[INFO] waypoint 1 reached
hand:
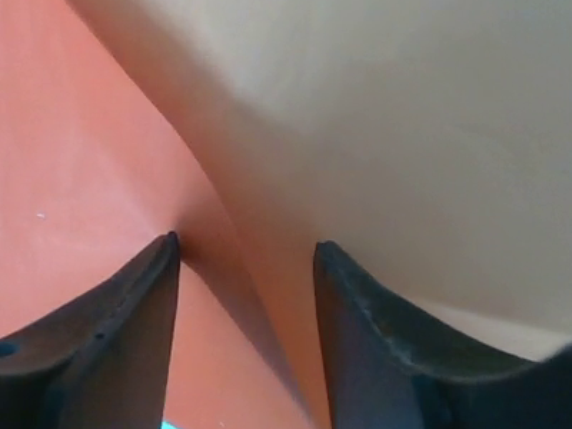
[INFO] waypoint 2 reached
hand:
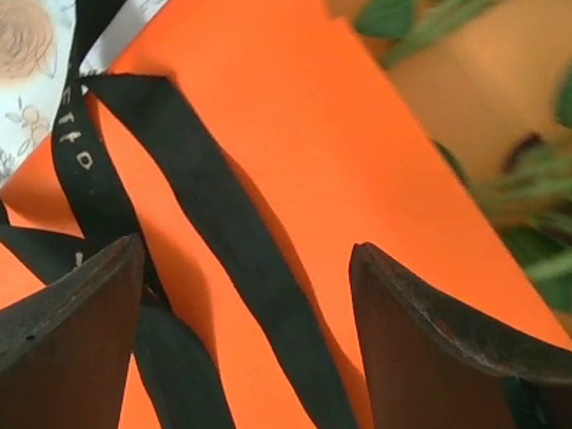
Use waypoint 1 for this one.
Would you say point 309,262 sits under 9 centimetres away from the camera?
no
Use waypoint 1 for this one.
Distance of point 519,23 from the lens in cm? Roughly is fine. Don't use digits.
twelve centimetres
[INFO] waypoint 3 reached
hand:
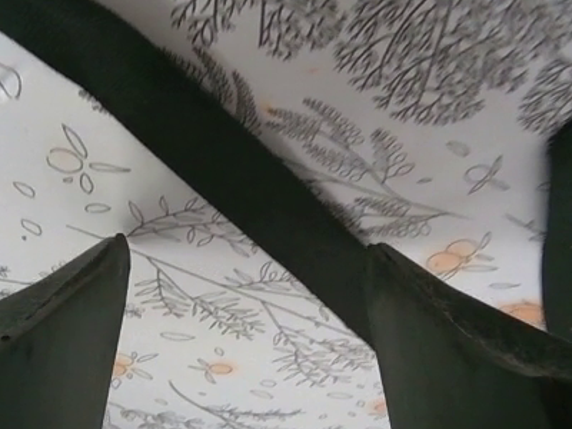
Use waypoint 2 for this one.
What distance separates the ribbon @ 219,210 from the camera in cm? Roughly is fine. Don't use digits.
twenty-two centimetres
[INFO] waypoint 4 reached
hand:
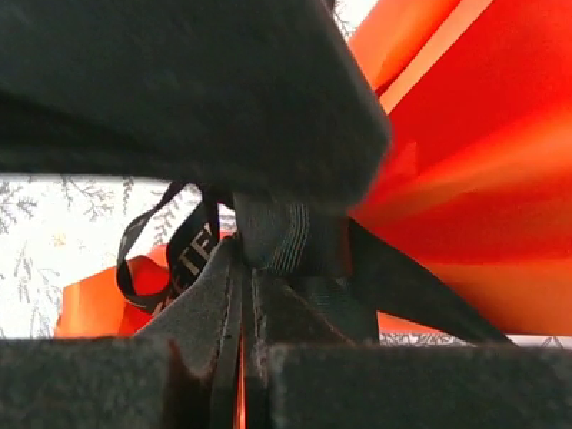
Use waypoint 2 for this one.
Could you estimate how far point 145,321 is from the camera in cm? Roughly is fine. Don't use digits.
twenty-three centimetres
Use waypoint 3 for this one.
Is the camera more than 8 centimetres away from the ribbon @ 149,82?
yes
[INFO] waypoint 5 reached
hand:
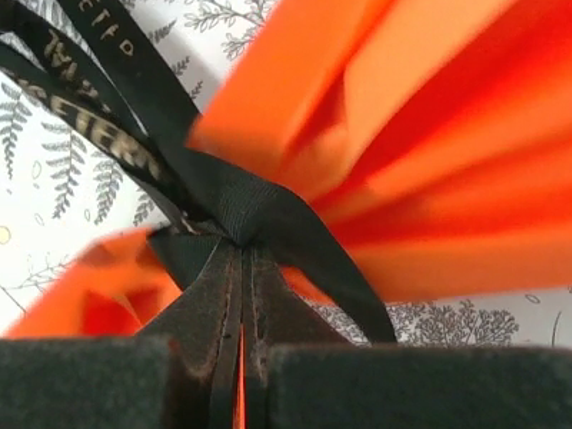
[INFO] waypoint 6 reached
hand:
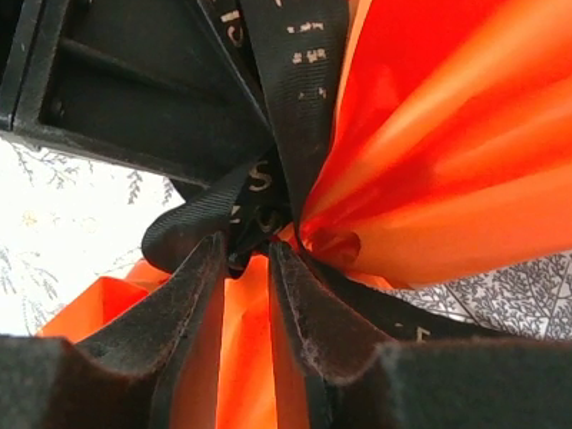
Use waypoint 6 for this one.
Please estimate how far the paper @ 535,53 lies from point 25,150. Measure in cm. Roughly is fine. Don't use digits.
twenty-six centimetres
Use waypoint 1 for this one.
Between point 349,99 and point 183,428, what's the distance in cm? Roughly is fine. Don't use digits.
thirteen centimetres
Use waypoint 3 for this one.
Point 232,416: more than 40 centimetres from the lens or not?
no
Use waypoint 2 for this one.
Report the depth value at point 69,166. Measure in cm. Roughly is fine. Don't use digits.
twenty-two centimetres
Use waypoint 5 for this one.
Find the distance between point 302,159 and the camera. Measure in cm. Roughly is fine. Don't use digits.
eighteen centimetres
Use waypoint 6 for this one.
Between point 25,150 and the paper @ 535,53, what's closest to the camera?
the paper @ 535,53
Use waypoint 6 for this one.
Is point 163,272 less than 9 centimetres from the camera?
no
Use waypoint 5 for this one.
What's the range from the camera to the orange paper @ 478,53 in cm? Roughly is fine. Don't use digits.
sixteen centimetres
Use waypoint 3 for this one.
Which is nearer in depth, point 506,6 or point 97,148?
point 506,6
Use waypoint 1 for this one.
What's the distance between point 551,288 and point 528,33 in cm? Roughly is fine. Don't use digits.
six centimetres
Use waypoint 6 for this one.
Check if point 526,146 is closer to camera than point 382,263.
yes
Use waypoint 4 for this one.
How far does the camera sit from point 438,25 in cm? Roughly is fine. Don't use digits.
eighteen centimetres
